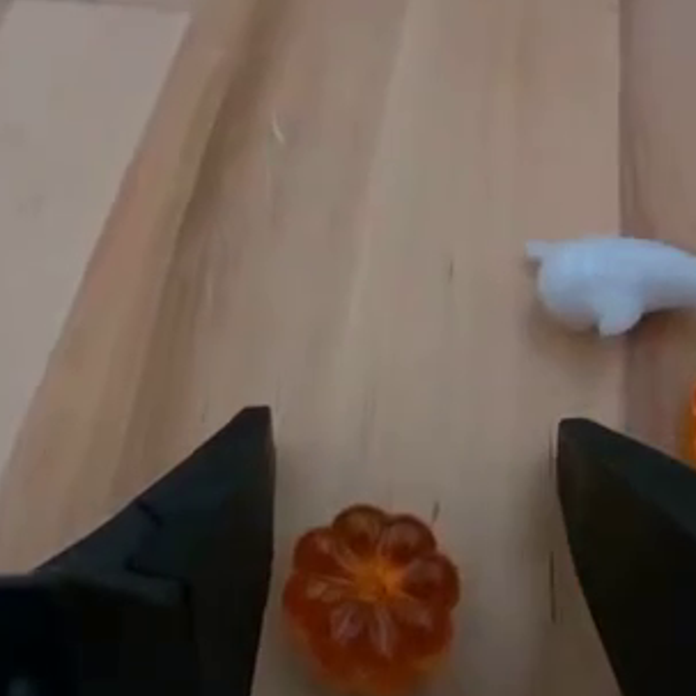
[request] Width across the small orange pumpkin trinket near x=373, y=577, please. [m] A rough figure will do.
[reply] Maybe 0.02 metres.
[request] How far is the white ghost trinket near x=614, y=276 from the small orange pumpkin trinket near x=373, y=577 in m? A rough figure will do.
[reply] About 0.06 metres, straight-line.
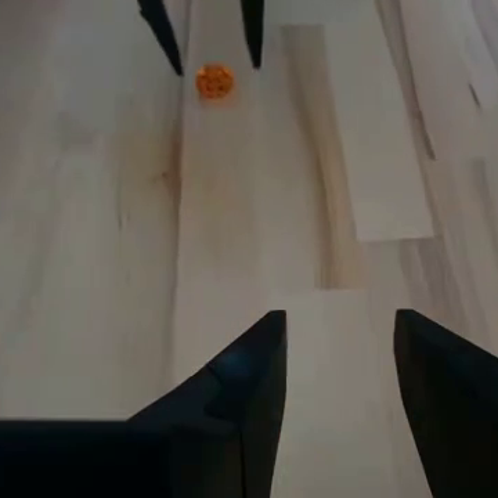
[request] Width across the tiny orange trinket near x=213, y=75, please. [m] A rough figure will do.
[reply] Maybe 0.02 metres.
